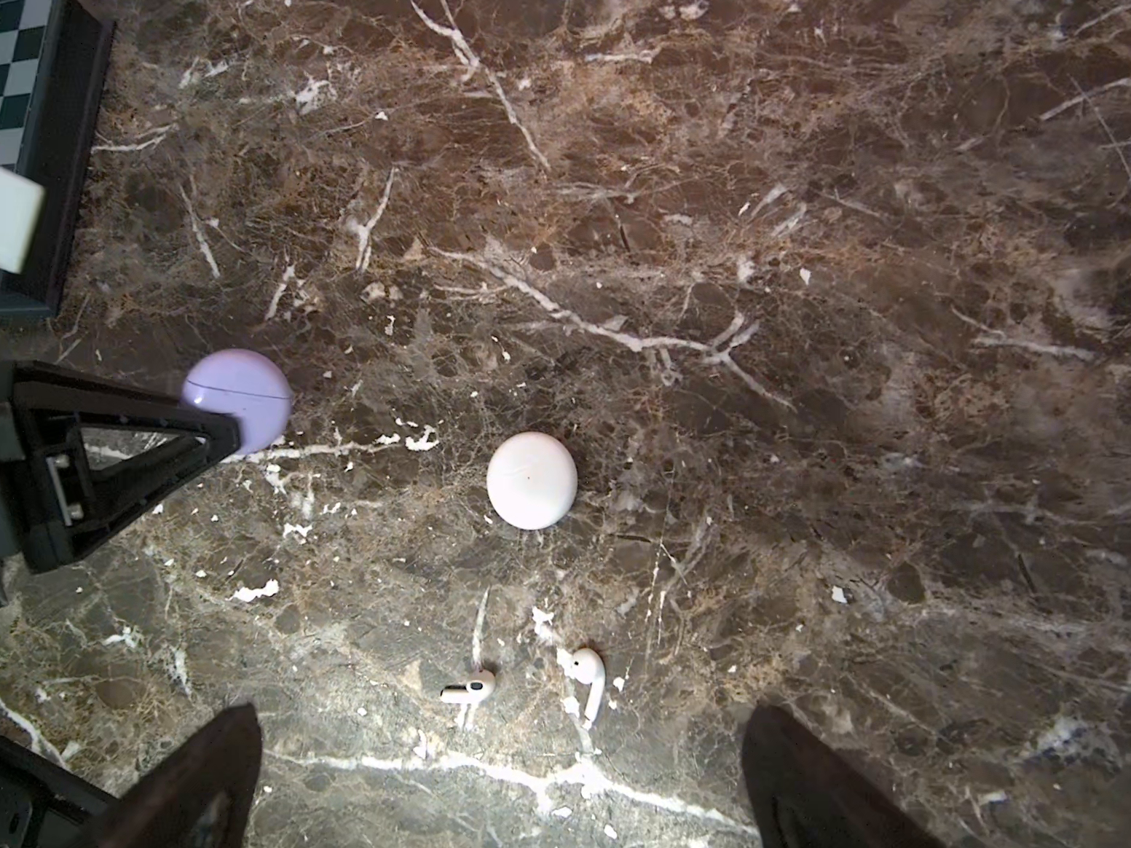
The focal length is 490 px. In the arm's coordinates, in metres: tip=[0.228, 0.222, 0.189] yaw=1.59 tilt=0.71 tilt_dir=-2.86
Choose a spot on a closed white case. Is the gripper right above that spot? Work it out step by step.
Closed white case: pixel (532, 478)
Where the gripper would land: (570, 625)
Gap right in the image ≈ -0.017 m
Gap up in the image ≈ 0.071 m
Image right, in the arm's axes = (cos(yaw), sin(yaw)) = (cos(1.59), sin(1.59)) = (-0.019, 1.000)
Image up, in the arm's axes = (-sin(yaw), cos(yaw)) = (-1.000, -0.019)
Move = gap right · image right + gap up · image up = -0.017 · (-0.019, 1.000) + 0.071 · (-1.000, -0.019) = (-0.071, -0.018) m
Target = tip + move = (0.228, 0.222) + (-0.071, -0.018) = (0.157, 0.204) m
Length of the move = √((-0.071)² + (-0.018)²) = 0.073 m
Lined up (within 0.02 m)? 0.073 ≥ 0.02, so no
